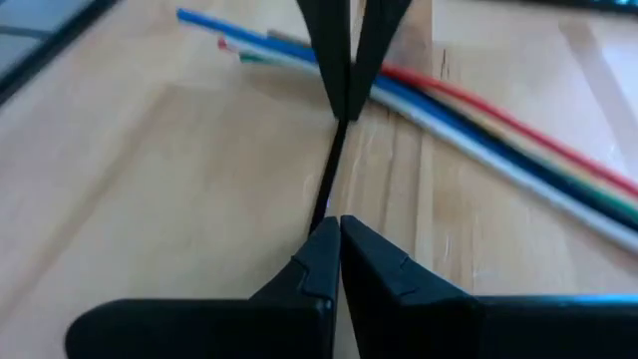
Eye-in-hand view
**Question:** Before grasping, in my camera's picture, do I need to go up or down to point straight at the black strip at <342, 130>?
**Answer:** up

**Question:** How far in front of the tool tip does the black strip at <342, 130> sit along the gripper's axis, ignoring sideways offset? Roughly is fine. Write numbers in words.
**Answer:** six centimetres

